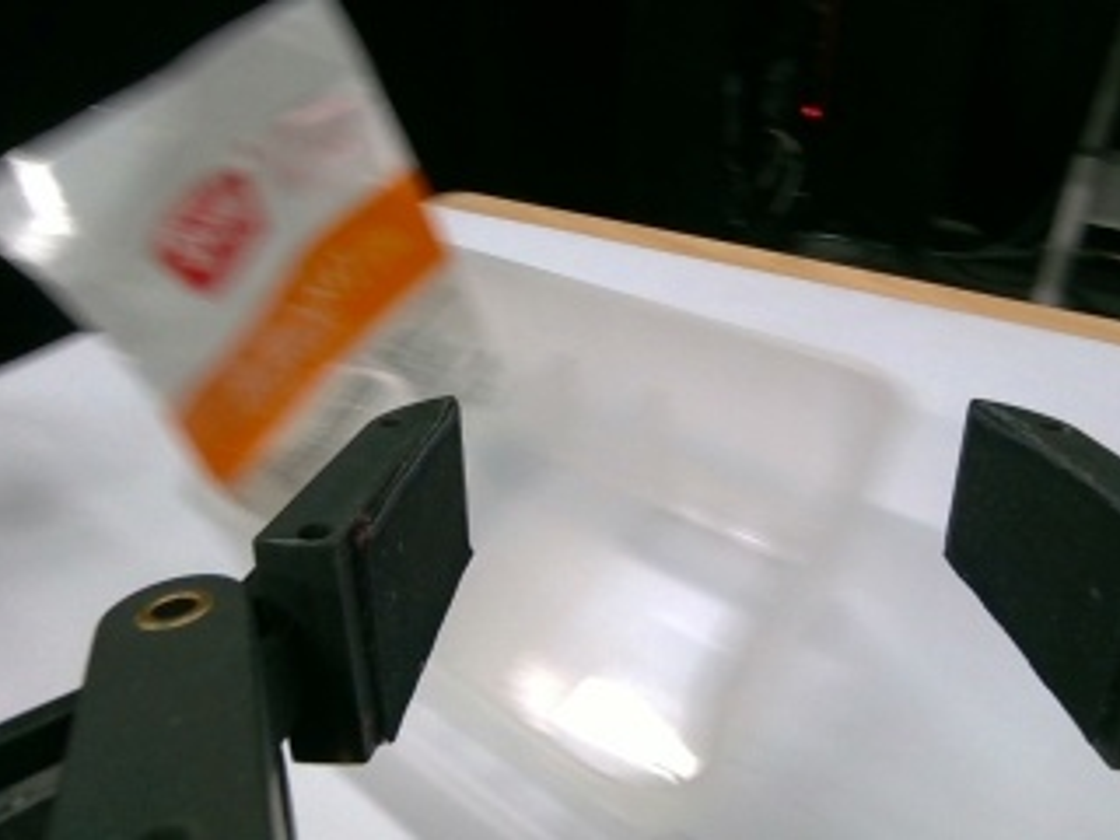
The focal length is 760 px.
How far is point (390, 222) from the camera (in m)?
0.27
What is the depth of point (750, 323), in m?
0.44
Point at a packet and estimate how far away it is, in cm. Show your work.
Pixel: (208, 215)
Endpoints: (120, 341), (384, 106)
Size in the image = √((384 - 120)² + (341 - 106)²) = 353 px
Actual size ≈ 11.3 cm
Distance = focal length · actual size / size in the image = 760 · 11.3 / 353 = 24.3 cm
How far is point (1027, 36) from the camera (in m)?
1.64
